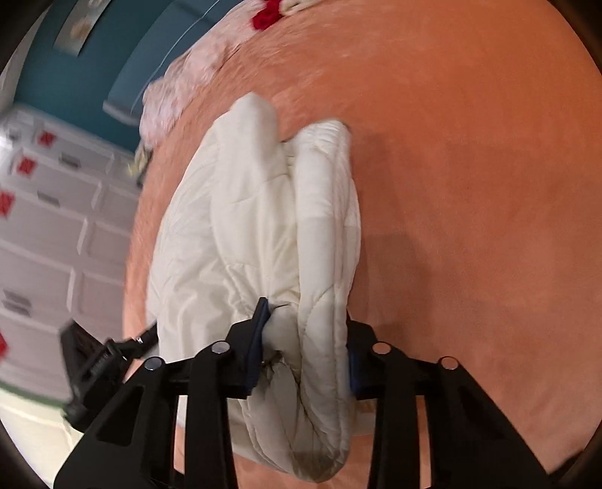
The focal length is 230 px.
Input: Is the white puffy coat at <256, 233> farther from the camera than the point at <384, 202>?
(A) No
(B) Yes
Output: A
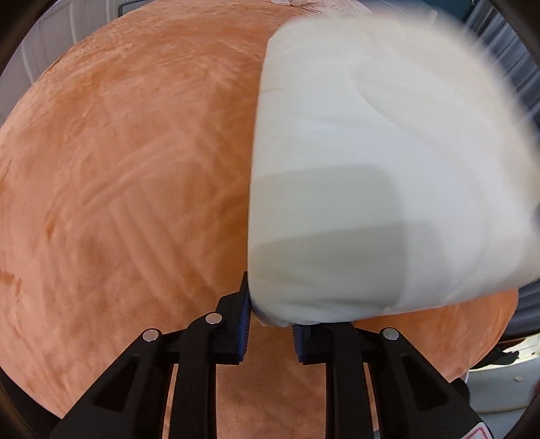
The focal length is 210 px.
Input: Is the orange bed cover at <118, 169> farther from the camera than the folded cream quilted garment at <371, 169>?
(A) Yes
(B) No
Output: A
